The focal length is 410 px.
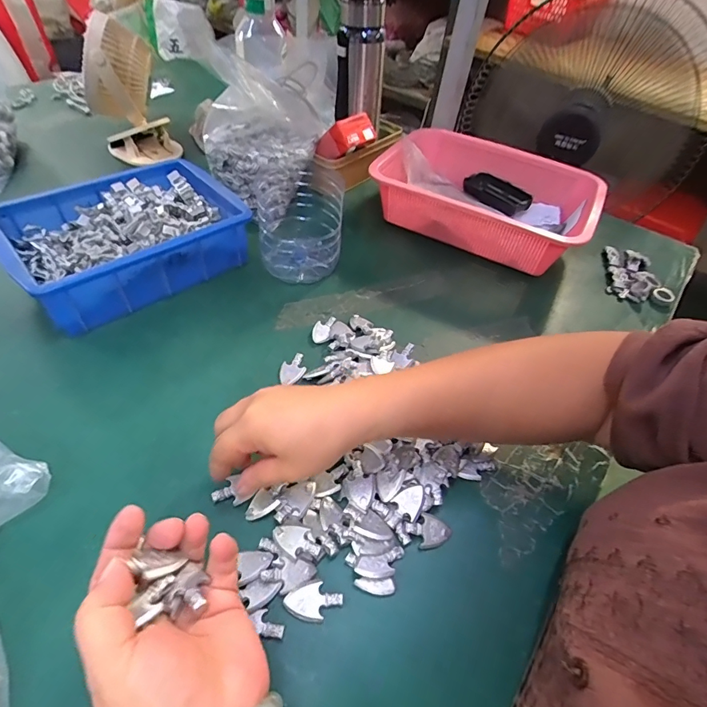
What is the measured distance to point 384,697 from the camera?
26.2cm

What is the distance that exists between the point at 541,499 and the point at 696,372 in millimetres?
166

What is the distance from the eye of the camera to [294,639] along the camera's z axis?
27.5 centimetres

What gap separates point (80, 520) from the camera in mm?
318

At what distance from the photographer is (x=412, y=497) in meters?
0.328

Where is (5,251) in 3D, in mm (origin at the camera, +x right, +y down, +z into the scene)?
(-348, -102, 414)

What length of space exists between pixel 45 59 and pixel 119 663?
280.7 cm

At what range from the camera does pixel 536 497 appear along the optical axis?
358 mm

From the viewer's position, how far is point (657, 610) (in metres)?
0.199

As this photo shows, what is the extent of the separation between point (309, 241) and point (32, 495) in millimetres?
412

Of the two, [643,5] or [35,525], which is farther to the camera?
[643,5]

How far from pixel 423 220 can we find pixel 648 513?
449mm

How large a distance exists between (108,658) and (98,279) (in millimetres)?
347

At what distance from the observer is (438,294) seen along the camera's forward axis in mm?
533

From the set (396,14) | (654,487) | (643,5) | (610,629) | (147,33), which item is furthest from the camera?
(147,33)

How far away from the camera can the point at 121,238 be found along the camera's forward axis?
18.30 inches

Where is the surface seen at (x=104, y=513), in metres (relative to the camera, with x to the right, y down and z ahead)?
(-0.195, 0.125, 0.322)

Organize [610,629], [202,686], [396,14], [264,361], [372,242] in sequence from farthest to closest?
[396,14], [372,242], [264,361], [610,629], [202,686]

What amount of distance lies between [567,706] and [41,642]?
1.021 feet

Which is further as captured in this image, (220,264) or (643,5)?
(643,5)

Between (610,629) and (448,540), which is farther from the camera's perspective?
(448,540)

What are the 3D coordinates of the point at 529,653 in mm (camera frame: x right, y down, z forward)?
(121, 206, 283)

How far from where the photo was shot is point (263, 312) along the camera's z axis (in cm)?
48.7
